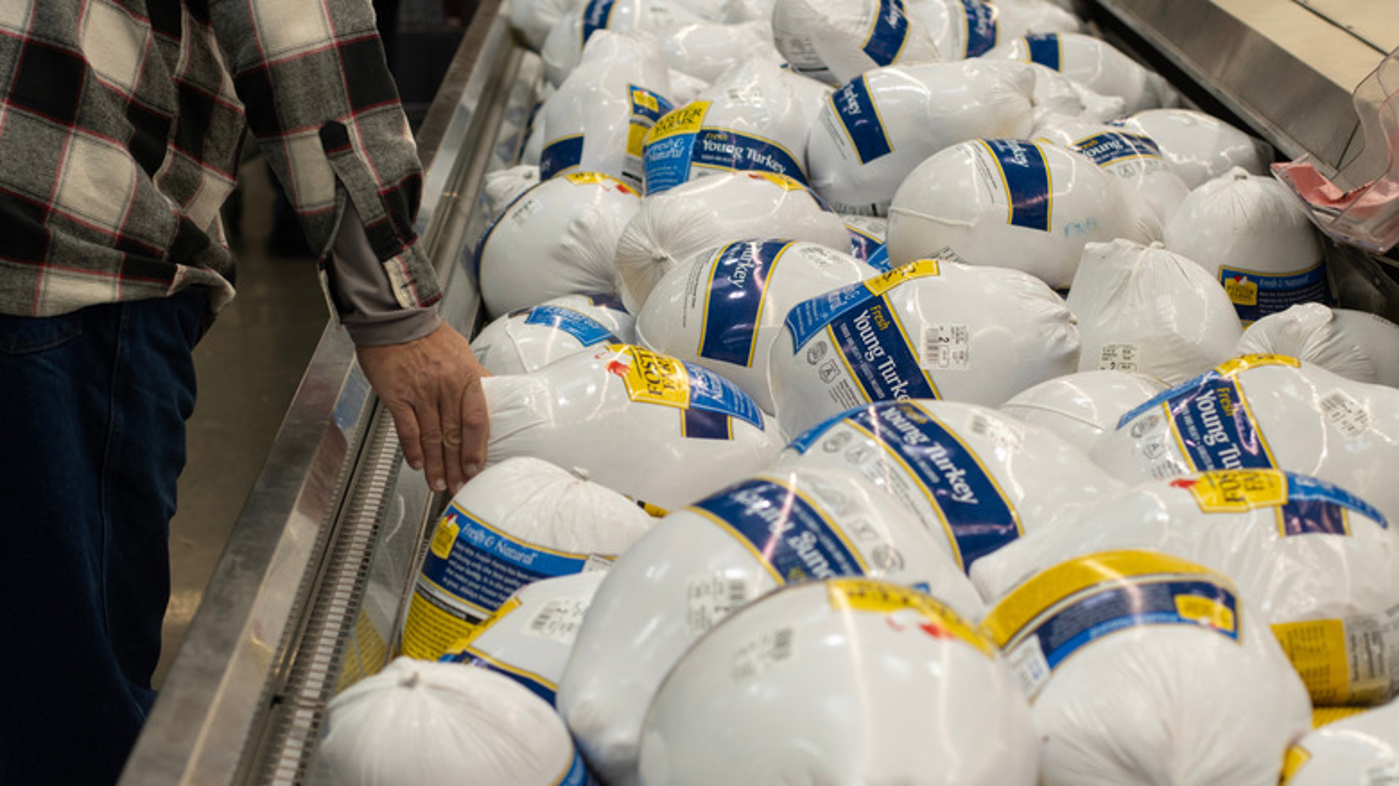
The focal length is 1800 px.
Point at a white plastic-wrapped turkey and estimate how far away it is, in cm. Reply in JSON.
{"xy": [958, 469], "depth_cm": 148.5}
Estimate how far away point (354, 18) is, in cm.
179.4
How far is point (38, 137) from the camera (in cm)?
167.1
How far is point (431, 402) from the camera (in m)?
1.80
